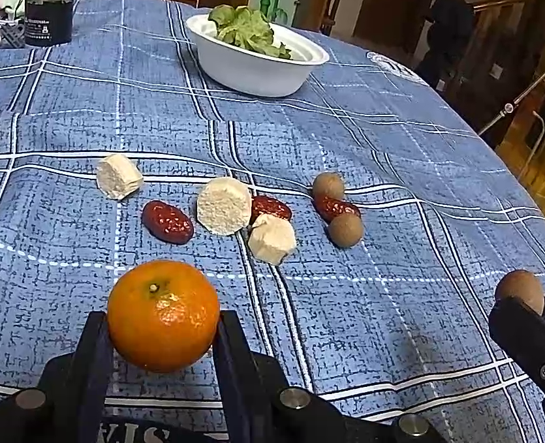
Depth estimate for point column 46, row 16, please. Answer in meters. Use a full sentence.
From the look of it, point column 46, row 16 is 0.342 metres from the camera.
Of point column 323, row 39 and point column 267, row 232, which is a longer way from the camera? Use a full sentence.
Measured from the camera, the farther of point column 323, row 39 and point column 267, row 232 is point column 323, row 39.
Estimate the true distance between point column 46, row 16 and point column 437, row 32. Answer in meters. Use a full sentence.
The vector from point column 46, row 16 to point column 437, row 32 has a length of 3.370 metres.
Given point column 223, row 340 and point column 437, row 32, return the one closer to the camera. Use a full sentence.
Comparing how far point column 223, row 340 and point column 437, row 32 are from the camera, the nearer is point column 223, row 340.
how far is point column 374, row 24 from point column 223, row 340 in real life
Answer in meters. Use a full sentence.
The segment joining point column 223, row 340 and point column 374, row 24 has a length of 5.232 metres.
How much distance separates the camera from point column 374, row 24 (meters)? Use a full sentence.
The distance from the camera to point column 374, row 24 is 4.516 metres.
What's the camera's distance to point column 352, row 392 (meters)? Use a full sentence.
The range from the camera to point column 352, row 392 is 0.174 metres.
